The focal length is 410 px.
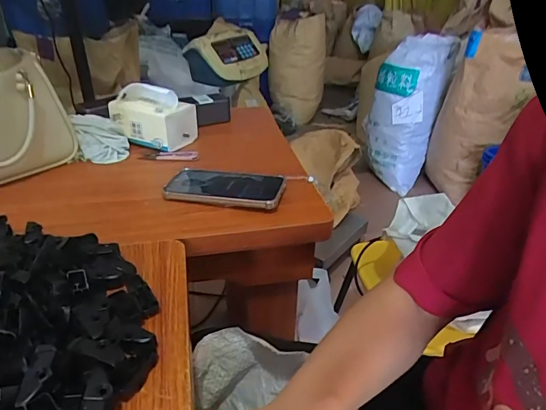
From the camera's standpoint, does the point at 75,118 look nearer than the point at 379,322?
No

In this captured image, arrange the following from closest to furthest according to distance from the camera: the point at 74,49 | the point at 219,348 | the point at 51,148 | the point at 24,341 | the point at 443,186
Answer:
the point at 24,341
the point at 219,348
the point at 51,148
the point at 74,49
the point at 443,186

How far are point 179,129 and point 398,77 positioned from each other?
3.635 ft

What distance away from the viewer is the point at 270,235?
0.539 m

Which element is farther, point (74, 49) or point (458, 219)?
point (74, 49)

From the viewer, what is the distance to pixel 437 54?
4.863 ft

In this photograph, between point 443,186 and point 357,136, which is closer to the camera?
point 443,186

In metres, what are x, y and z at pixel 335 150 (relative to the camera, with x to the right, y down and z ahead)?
(0.210, -0.183, 1.375)

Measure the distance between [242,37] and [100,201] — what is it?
772 millimetres

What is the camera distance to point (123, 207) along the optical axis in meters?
0.567

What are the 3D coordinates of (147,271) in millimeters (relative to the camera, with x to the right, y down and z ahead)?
(-137, 73, 449)

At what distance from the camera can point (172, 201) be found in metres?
0.575

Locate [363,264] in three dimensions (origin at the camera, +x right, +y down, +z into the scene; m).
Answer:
(0.203, 0.132, 0.917)

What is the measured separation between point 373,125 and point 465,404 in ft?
4.793

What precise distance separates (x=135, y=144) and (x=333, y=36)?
2.310 meters

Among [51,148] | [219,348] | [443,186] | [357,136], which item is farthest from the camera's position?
[357,136]

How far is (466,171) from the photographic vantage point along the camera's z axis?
153.0cm

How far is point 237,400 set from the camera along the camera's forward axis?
471mm

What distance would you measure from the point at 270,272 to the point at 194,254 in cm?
12.3

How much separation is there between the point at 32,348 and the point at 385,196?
153.6cm

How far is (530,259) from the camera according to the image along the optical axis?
0.238 m

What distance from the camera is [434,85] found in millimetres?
1523

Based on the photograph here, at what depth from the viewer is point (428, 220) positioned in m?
0.818
